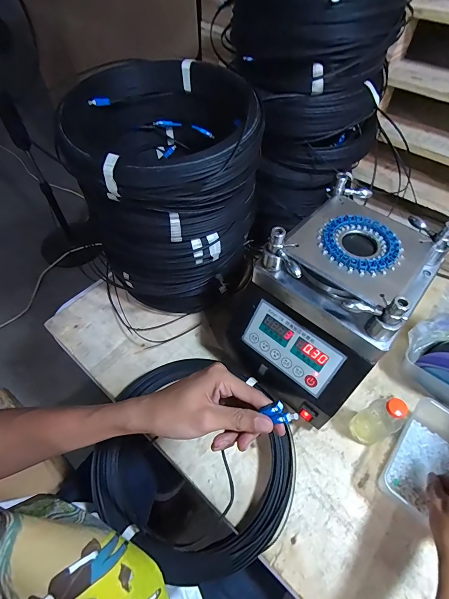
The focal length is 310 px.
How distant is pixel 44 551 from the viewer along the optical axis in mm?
262

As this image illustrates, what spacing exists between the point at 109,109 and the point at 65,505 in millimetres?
603

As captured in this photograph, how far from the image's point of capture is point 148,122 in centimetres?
60.2

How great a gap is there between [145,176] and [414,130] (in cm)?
78.7

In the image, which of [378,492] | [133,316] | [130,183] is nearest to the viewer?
[130,183]

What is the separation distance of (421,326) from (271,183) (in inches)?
15.76

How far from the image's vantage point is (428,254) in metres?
0.447

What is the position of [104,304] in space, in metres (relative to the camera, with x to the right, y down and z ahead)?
(-0.275, 0.012, 0.706)

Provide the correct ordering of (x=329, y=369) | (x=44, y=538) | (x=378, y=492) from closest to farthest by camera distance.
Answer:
(x=44, y=538), (x=329, y=369), (x=378, y=492)

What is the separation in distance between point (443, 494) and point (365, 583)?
0.580ft

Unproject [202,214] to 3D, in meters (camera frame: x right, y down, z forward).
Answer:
(-0.034, -0.128, 0.466)

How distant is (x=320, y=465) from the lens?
1.713 feet

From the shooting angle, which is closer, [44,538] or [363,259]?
[44,538]

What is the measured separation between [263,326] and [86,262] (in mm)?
1656

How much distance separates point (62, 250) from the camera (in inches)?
72.18

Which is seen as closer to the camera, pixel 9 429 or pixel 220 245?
pixel 9 429

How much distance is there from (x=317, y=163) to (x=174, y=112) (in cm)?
30.5

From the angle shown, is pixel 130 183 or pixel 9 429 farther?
pixel 130 183

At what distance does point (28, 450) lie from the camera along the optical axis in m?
0.339

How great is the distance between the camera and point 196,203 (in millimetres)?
441

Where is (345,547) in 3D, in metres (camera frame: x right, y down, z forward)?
(0.180, 0.368, 0.456)

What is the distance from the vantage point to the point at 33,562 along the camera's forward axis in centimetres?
25.0

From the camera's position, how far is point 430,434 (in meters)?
0.542
